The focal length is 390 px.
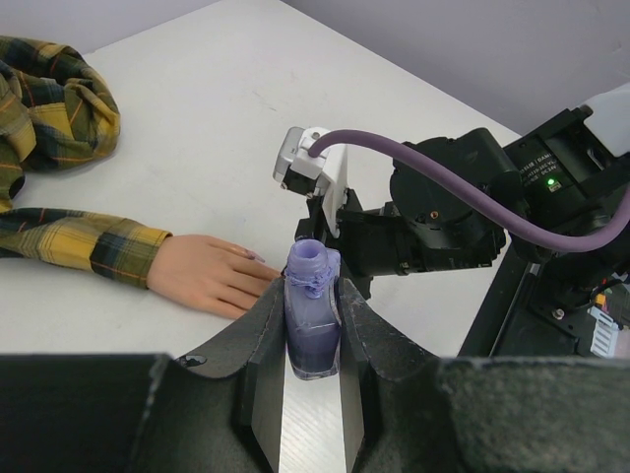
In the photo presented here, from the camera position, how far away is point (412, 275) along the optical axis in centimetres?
49.1

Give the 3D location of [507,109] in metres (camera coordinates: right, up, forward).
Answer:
(0.364, 0.254, 0.734)

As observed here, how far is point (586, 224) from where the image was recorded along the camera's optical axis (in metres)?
0.239

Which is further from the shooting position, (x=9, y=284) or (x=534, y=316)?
(x=534, y=316)

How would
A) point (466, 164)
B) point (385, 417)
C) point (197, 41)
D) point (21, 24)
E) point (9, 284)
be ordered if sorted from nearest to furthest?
point (385, 417) → point (466, 164) → point (9, 284) → point (21, 24) → point (197, 41)

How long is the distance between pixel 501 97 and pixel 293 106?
403 mm

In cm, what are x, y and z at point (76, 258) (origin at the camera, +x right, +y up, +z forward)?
(-23.8, -1.6, 37.7)

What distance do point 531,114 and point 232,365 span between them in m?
0.810

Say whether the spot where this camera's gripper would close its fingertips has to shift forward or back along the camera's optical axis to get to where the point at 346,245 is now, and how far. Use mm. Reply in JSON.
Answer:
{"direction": "forward", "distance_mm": 156}

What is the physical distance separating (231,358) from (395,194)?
176mm

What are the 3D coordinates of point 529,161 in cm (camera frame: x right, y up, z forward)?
(13.8, 5.3, 24.9)

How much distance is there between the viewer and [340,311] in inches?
4.78

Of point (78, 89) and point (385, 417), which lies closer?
point (385, 417)

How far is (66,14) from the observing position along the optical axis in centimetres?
55.4

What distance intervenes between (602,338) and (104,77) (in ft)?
2.588

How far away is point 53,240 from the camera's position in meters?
0.372

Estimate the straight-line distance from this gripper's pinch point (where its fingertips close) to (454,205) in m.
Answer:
0.107

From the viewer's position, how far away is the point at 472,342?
0.455 meters

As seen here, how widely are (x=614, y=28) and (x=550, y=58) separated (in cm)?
8.7

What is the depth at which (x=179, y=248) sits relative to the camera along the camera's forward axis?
41.1cm

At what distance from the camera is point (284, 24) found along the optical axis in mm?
762

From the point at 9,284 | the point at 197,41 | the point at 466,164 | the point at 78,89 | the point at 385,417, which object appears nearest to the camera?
the point at 385,417

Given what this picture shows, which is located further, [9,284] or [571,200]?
[9,284]

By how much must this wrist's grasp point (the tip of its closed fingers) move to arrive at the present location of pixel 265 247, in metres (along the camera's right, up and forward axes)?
(-0.062, 0.011, 0.323)

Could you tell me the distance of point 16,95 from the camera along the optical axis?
0.396 meters

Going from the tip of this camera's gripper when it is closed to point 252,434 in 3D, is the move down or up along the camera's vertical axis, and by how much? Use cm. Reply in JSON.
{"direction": "down", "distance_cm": 1.9}

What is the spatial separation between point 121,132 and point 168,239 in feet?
0.715
